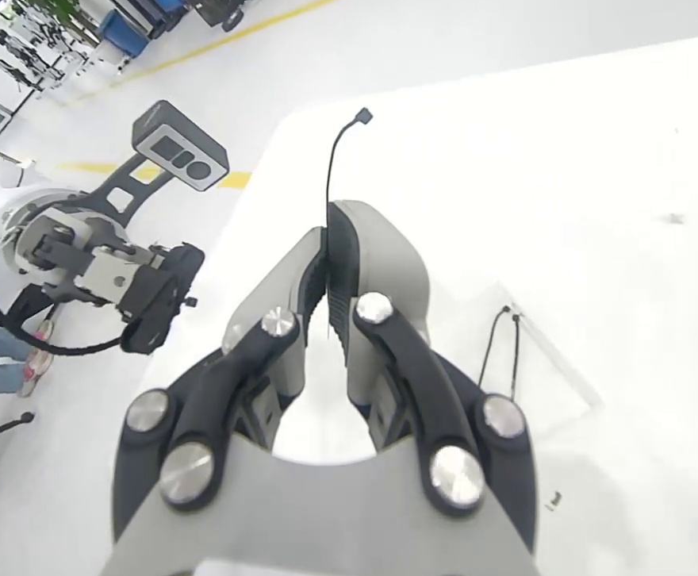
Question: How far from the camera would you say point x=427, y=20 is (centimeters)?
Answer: 150.6

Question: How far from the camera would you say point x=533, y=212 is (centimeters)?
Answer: 31.6

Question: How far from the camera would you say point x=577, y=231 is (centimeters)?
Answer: 29.5

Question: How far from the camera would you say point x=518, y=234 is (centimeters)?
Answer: 31.6

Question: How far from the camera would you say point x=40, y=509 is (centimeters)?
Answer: 166.2

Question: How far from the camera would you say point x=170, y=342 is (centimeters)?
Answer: 50.5

